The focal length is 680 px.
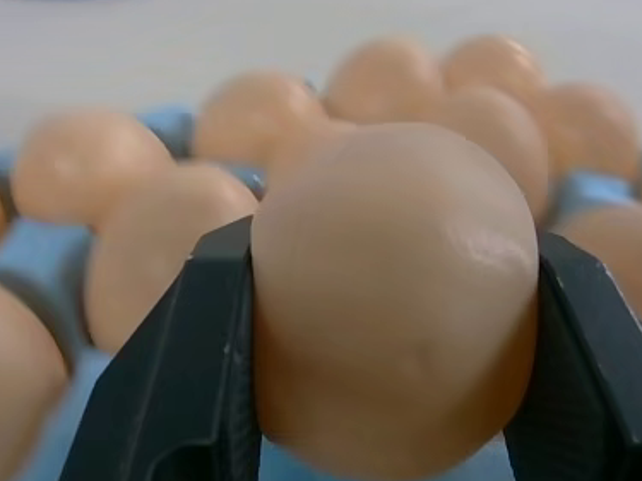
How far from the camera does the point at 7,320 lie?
4.95 inches

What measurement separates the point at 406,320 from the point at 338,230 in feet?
0.04

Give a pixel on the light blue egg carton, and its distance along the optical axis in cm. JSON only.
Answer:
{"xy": [40, 269], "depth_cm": 14.7}

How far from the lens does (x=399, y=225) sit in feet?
0.24

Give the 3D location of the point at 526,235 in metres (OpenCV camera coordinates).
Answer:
(0.024, -0.001, 0.080)

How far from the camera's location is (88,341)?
14.5 cm

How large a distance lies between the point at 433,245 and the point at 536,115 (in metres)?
0.16

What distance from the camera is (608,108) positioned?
21.3 cm

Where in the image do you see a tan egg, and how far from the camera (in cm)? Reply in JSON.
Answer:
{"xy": [394, 298], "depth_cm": 7.3}

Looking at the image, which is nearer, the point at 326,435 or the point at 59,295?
the point at 326,435

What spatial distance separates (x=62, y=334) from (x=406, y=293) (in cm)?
9.3

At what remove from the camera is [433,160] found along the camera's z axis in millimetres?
80

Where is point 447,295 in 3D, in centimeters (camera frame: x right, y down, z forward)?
(1.3, 0.6, 7.3)

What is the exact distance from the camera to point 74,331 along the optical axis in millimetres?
143

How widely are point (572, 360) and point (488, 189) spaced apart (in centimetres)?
2.2

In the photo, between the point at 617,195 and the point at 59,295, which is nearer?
the point at 59,295

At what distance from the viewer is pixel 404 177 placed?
0.08 metres

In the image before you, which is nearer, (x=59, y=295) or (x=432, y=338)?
(x=432, y=338)

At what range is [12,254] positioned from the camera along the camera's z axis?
5.92 inches
